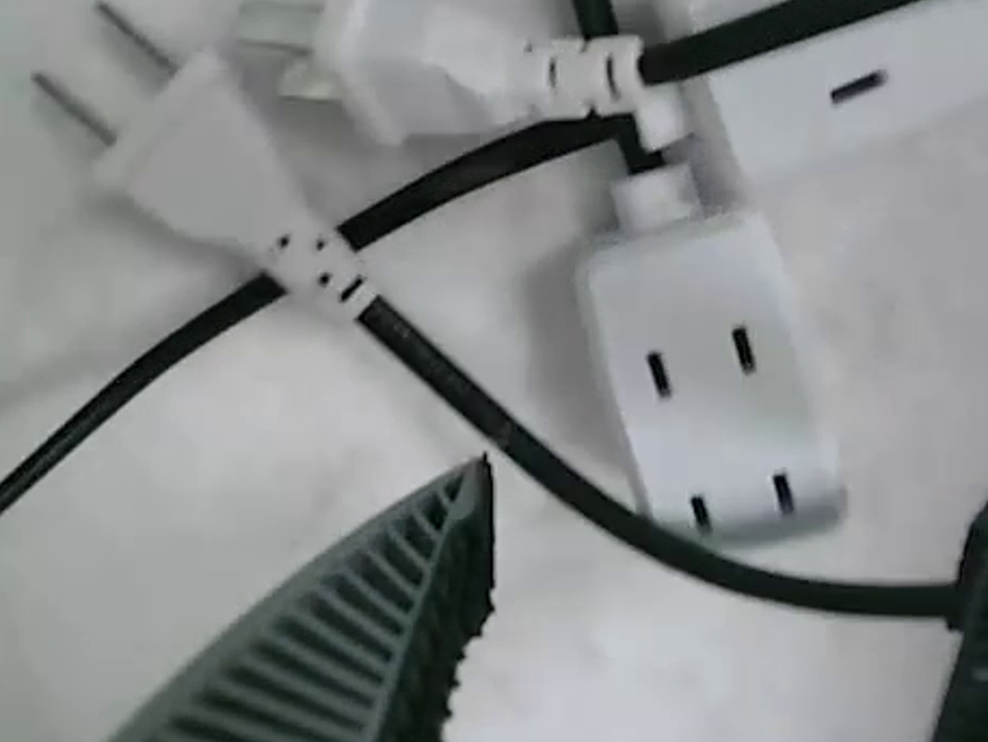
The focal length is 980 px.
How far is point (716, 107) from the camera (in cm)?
11.1
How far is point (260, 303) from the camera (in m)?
0.138
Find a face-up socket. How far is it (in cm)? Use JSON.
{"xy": [712, 379], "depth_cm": 12.6}
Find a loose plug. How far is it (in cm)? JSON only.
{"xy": [184, 161], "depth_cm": 11.8}
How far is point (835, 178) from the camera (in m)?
0.127
